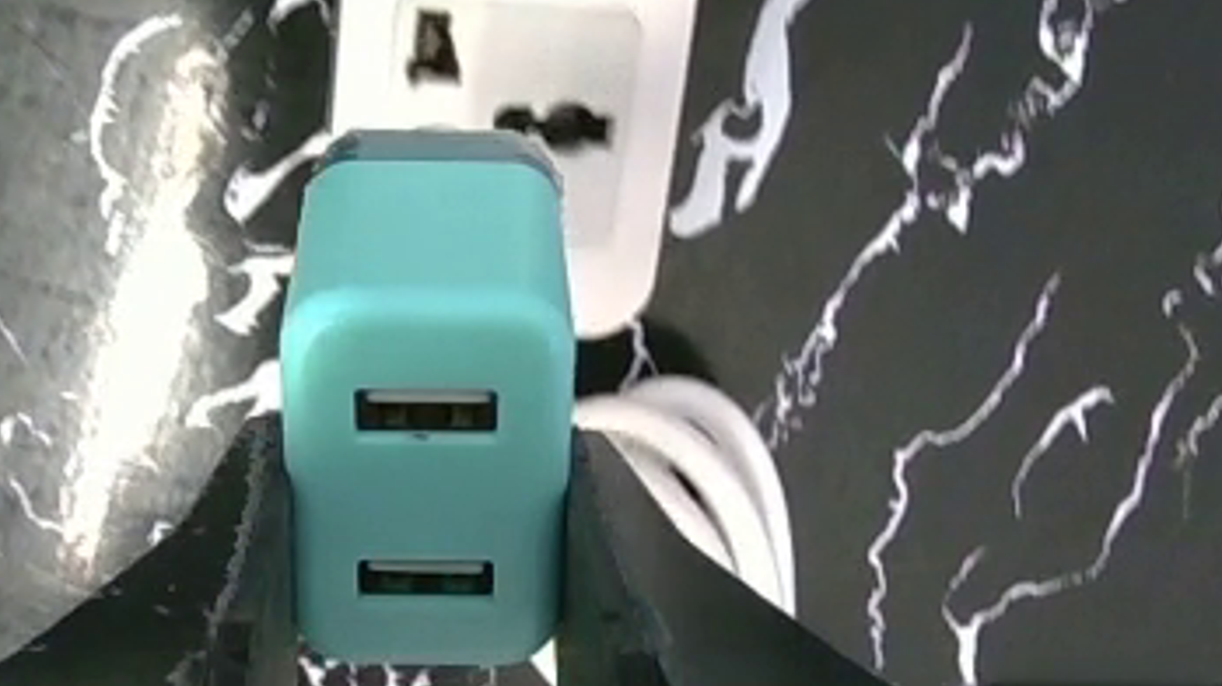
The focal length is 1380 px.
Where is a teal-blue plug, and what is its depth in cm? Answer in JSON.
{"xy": [425, 323], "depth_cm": 11.6}
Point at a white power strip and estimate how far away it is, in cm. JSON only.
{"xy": [463, 26], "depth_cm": 18.8}
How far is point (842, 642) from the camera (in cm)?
26.1
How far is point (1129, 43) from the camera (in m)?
0.228
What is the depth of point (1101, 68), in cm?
22.9
